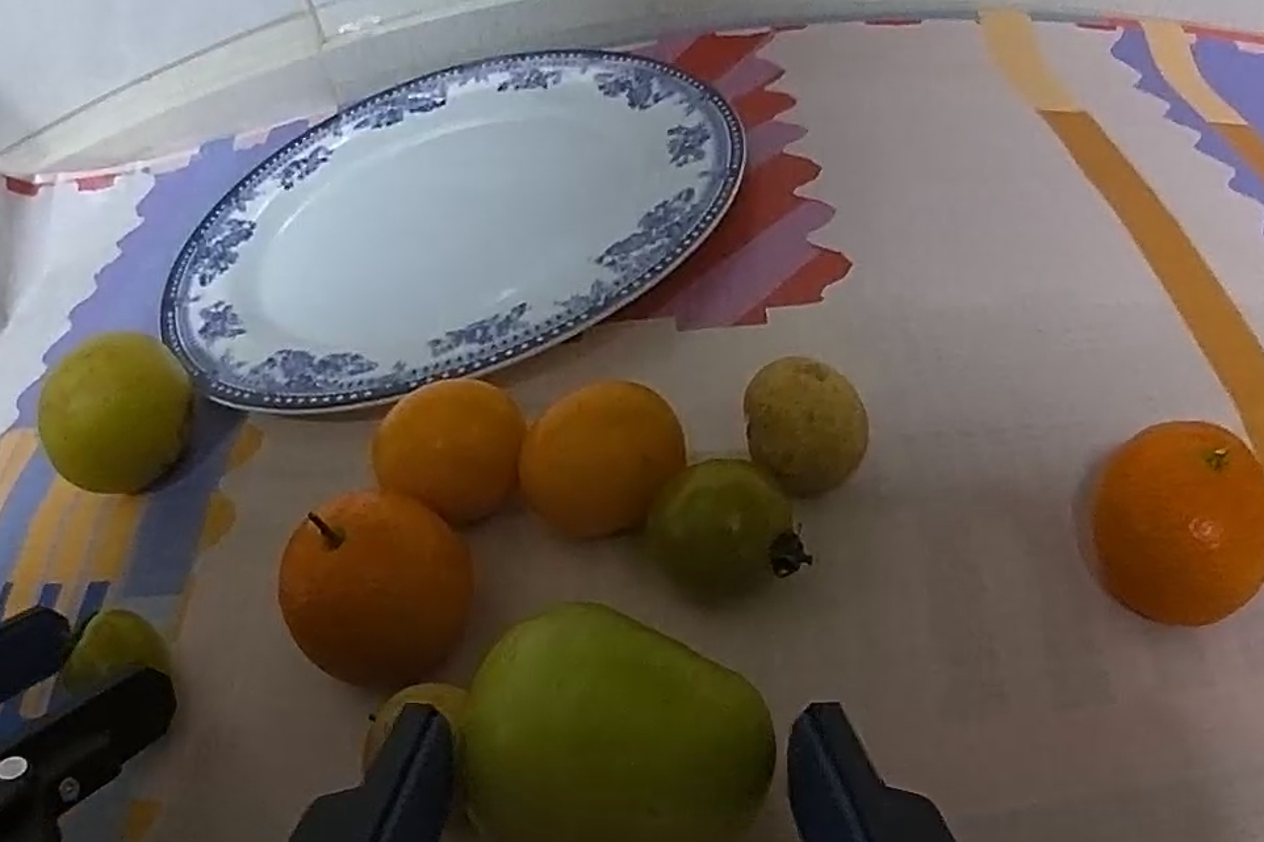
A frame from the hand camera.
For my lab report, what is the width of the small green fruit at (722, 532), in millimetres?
Roughly 28 millimetres
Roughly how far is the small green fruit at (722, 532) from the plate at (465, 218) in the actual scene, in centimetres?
Roughly 17.5 centimetres
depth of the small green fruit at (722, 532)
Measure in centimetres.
Roughly 14.9 centimetres
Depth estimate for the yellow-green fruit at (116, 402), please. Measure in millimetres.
Roughly 194 millimetres
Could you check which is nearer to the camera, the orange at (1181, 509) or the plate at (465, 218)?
The orange
